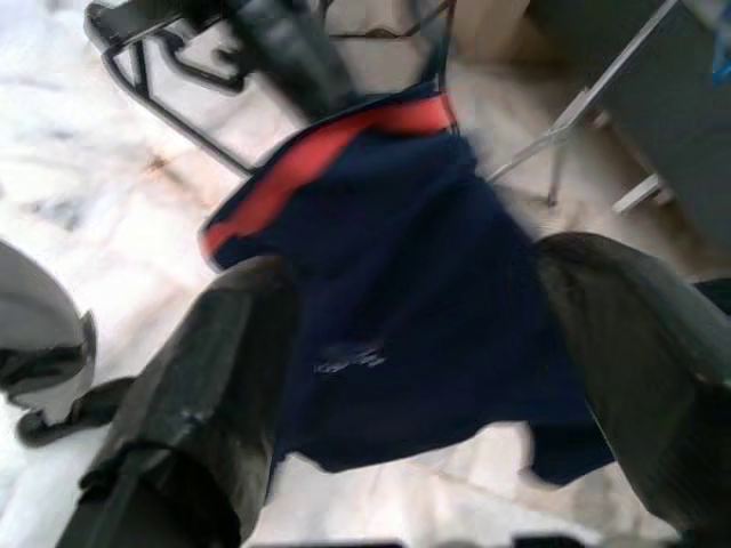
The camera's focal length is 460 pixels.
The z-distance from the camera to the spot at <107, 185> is 1.01 meters.
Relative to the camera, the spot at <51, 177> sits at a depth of 0.97 meters.
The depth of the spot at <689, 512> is 0.06 meters.
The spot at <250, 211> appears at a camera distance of 0.18 meters.
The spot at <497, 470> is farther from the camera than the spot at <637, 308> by 0.89 meters.
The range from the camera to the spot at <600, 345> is 0.08 meters.
